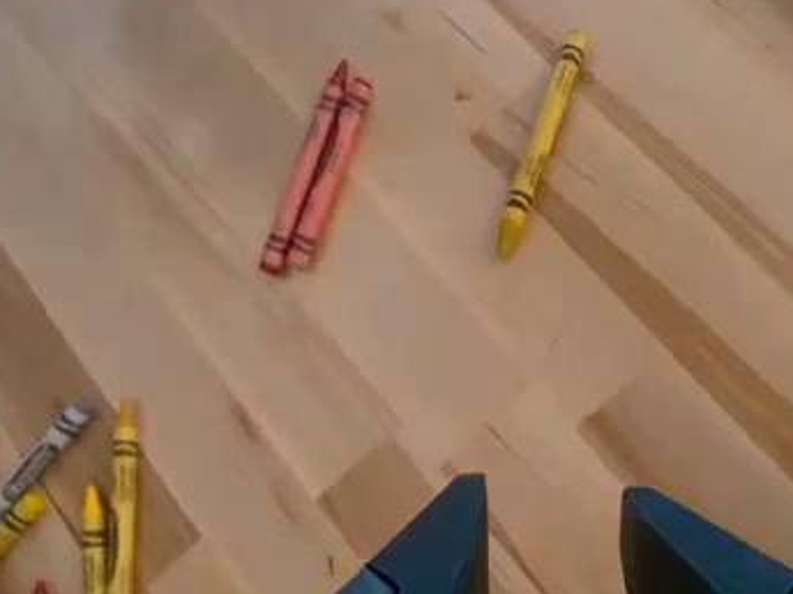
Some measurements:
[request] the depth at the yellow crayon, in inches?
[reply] 11.1 in
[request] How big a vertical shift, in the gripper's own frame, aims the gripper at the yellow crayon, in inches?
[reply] up: 1.7 in
